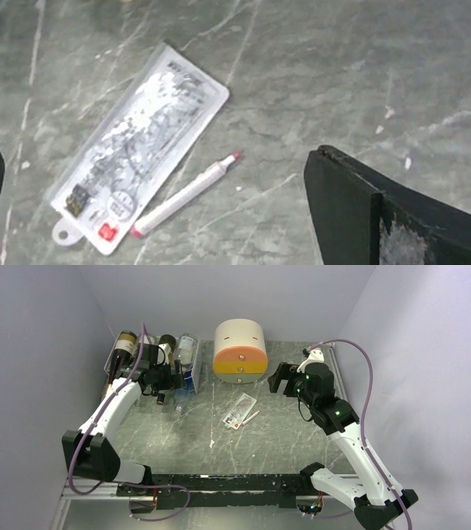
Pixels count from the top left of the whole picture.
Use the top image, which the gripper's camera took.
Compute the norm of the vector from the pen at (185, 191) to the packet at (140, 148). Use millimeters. 55 mm.
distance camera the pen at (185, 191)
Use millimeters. 434 mm.
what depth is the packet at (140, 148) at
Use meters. 0.459 m.
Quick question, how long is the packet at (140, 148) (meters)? 0.177 m.
